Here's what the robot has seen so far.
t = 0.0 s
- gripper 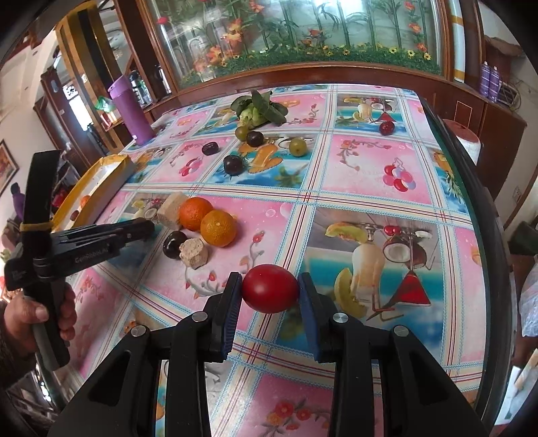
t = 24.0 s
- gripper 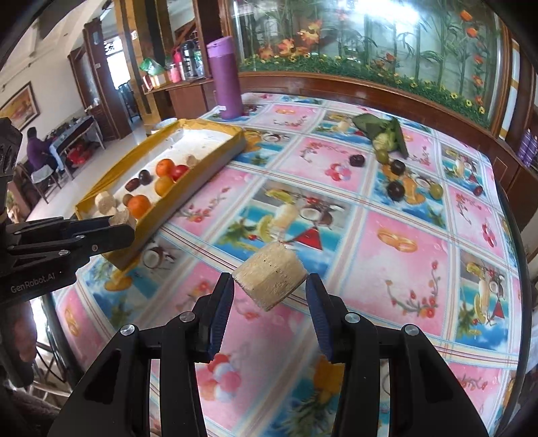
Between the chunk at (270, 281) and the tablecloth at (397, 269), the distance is 15.1 centimeters.
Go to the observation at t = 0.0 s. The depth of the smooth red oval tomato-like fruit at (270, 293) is 10.6 centimeters.
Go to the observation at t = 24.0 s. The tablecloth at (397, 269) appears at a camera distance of 18.4 centimeters.
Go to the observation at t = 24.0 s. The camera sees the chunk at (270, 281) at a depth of 11.7 centimeters.
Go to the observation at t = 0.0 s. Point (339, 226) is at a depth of 17.4 centimeters.
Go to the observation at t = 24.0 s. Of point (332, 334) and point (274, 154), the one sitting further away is point (274, 154).
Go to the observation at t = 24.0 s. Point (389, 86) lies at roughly 81.9 centimeters from the camera.
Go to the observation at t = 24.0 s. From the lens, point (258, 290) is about 11.4 centimeters away.
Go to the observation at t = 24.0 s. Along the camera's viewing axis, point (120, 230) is 13.0 centimeters out.
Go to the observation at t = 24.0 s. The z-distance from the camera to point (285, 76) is 104.7 centimeters.
